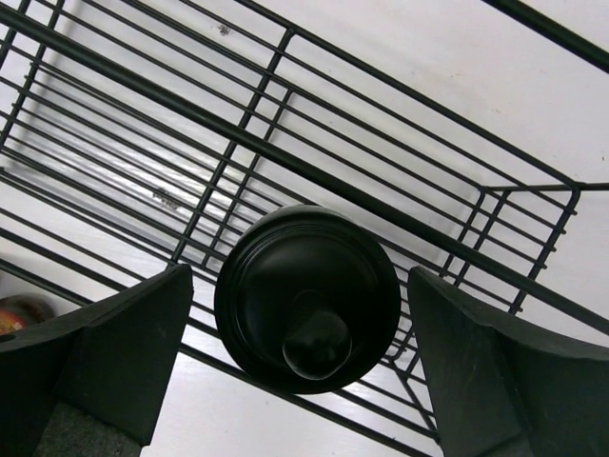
From the viewpoint of this photo, the surface at 76,175 is 35.1 cm away.
Seen from the camera, the surface at 594,276 lies at a depth of 38.9 cm.
The distance separating the surface at 76,175 and the surface at 546,111 is roughly 46.4 cm.
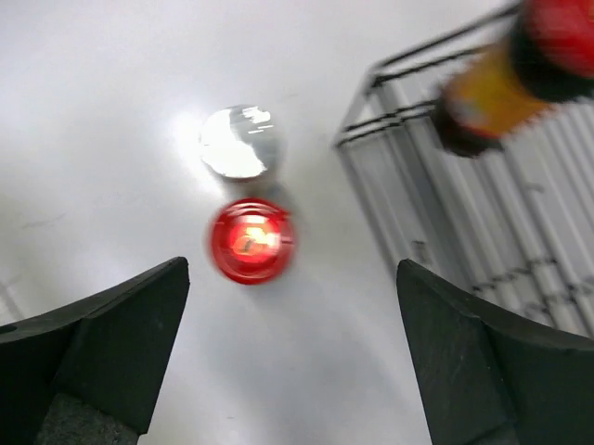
From the viewpoint of this photo, the surface at 329,150 is 42.0 cm away.
Seen from the camera, the surface at 196,203 lies at a depth of 40.1 cm.
The distance separating the surface at 329,150 and the surface at 196,203 is roughly 16.2 cm.
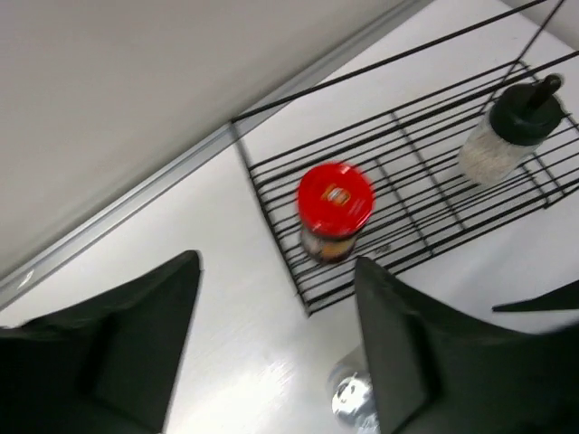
From the viewpoint of this photo, the surface at 498,62 is 67.1 cm away.
Seen from the camera, the surface at 314,338 lies at a depth of 52.2 cm.
The distance separating the surface at 166,110 and the surface at 116,227 is roughly 21.5 cm.
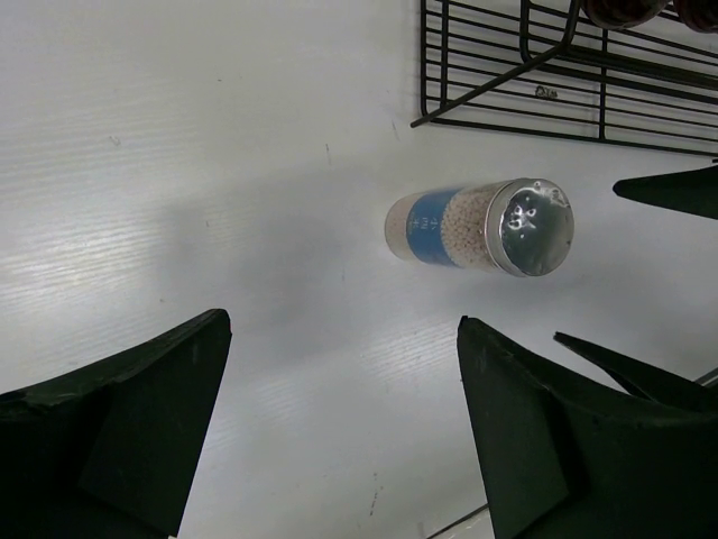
From the viewpoint of this photo, the surface at 316,48 is 34.6 cm away.
Seen from the camera, the surface at 709,131 lies at a depth of 52.7 cm.
The distance separating the surface at 709,131 and the surface at 675,317 is roughly 22.7 cm.
